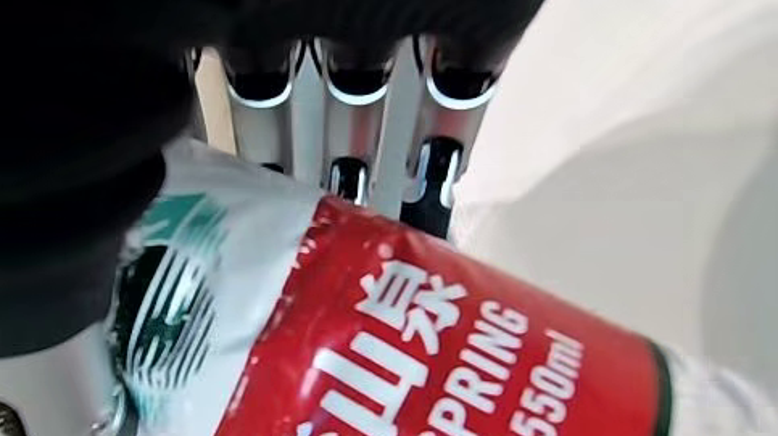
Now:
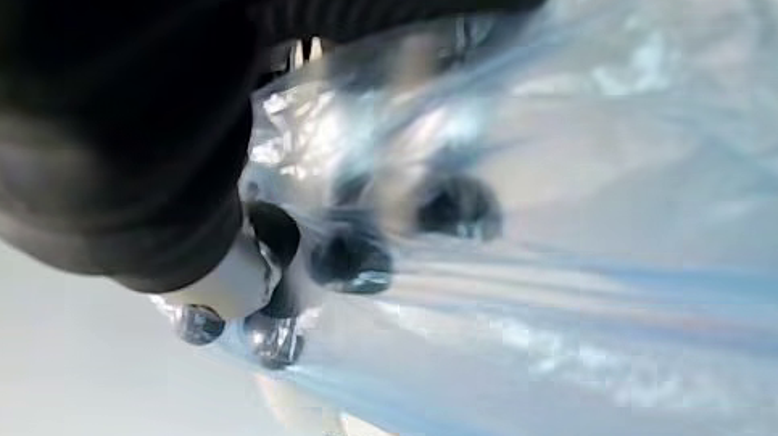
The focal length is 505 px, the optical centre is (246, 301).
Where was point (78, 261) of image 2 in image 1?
on the gripper
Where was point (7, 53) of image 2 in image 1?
on the gripper
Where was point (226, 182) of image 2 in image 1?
on the gripper
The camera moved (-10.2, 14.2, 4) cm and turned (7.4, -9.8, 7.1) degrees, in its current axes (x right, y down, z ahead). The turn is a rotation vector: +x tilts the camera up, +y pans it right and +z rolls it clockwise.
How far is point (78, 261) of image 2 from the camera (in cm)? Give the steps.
Match in image 1: it moves with the camera, so can't triangulate
Depth by eye ≈ 6.6 cm
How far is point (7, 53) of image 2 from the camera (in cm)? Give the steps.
Match in image 1: it moves with the camera, so can't triangulate
Depth by eye ≈ 4.1 cm
